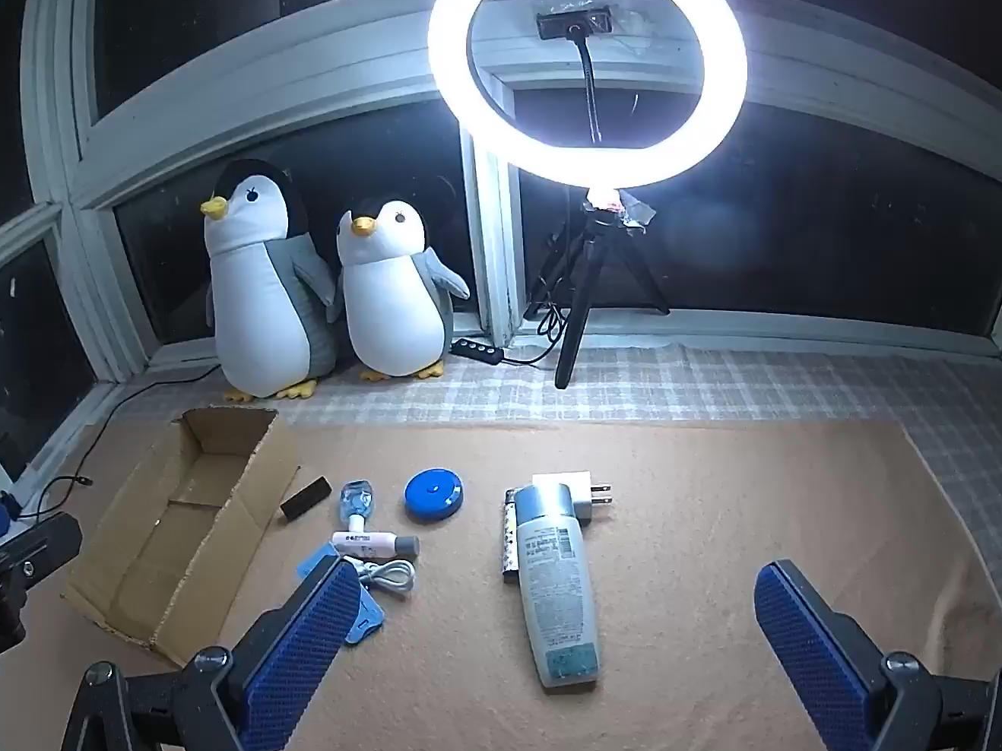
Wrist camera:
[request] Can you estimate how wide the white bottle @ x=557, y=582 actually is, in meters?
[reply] ~0.046 meters
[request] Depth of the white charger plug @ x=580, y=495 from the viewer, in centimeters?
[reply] ~36.6 centimeters
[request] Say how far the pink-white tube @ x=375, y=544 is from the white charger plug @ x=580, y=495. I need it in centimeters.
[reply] ~16.6 centimeters
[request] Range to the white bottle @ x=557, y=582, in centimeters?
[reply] ~29.7 centimeters
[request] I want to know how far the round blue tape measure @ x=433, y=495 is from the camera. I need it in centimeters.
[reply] ~38.2 centimeters
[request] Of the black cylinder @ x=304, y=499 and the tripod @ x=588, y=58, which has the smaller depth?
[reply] the tripod
